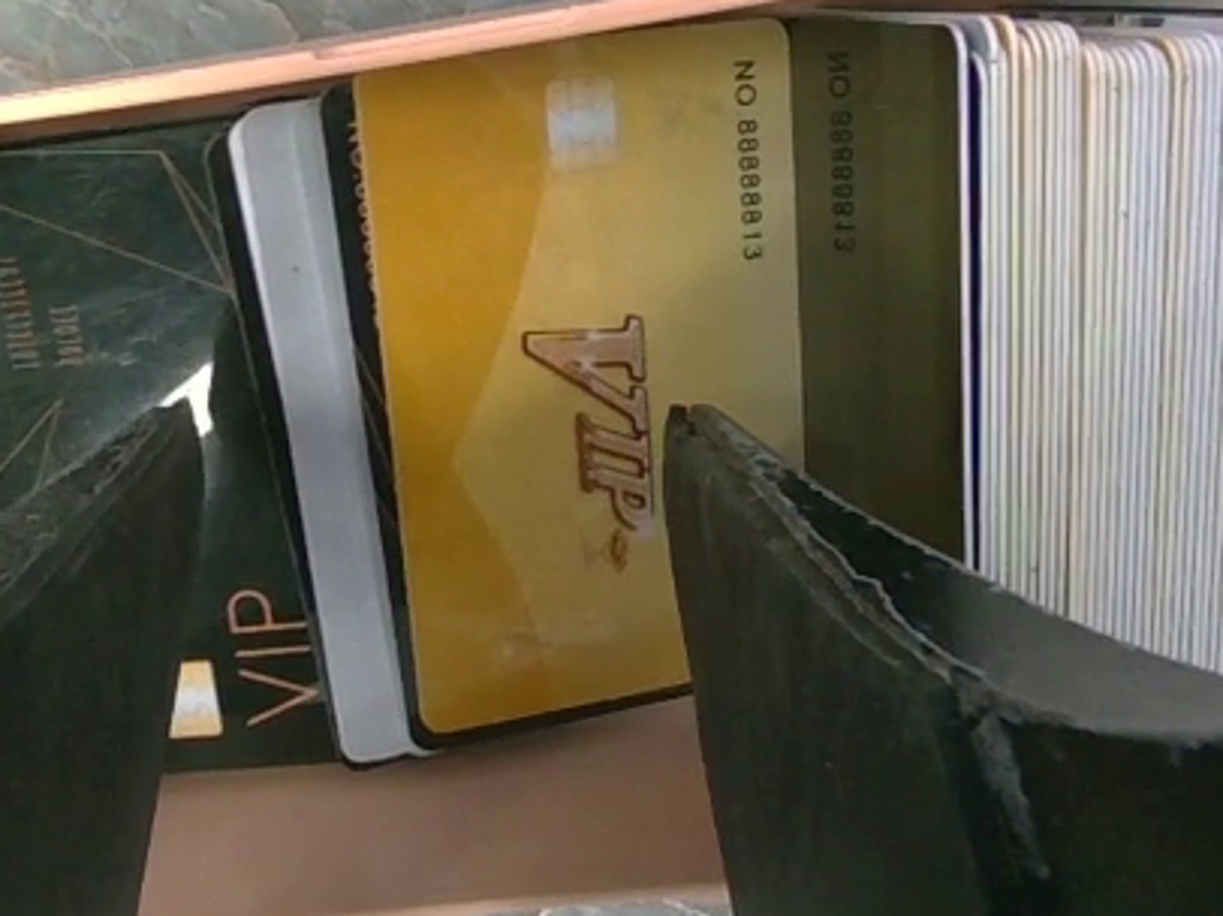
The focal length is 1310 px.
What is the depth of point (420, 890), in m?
0.15
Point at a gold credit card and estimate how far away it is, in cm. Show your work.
Pixel: (576, 167)
Opposite edges: (383, 399), (799, 357)
Apparent size = √((799 - 383)² + (399 - 357)²) = 418 px
Actual size ≈ 4.9 cm
Distance = focal length × actual size / apparent size = 1310 × 4.9 / 418 = 15.4 cm
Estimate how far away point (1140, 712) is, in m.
0.06
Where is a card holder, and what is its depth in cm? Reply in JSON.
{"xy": [540, 821], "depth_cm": 16.1}
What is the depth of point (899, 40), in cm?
12.3
